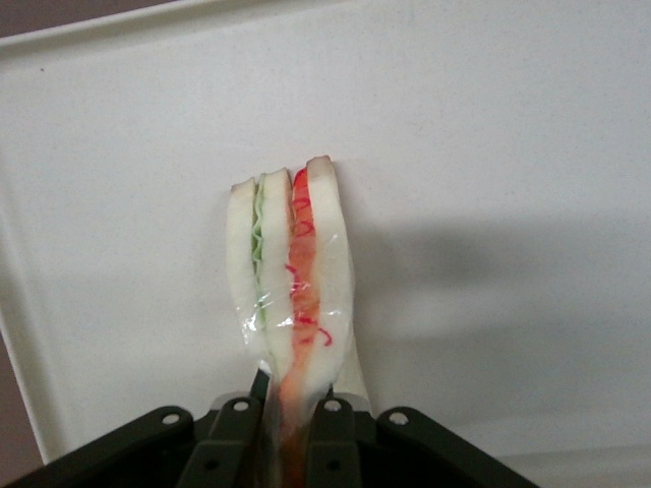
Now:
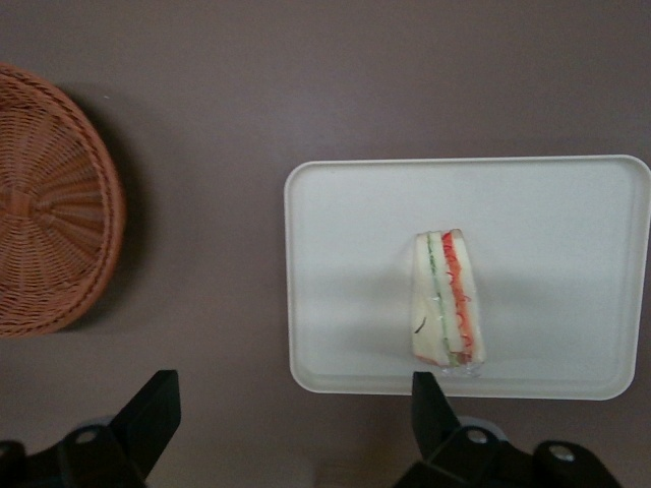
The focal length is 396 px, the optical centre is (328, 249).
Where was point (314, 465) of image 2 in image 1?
out of view
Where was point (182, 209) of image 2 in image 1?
out of view
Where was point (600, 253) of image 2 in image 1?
out of view
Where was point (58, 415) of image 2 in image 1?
out of view
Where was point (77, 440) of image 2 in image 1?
on the gripper
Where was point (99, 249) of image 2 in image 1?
out of view
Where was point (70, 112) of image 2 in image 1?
out of view
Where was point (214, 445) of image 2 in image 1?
out of view
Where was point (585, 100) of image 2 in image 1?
out of view
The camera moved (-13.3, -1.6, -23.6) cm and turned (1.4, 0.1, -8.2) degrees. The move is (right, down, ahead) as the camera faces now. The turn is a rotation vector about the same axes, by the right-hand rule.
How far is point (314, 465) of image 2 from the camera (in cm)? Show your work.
In image 1: out of view, so can't triangulate
Estimated depth ≈ 48.8 cm
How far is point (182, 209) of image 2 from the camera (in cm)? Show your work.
In image 1: out of view, so can't triangulate
Estimated depth ≈ 45.6 cm
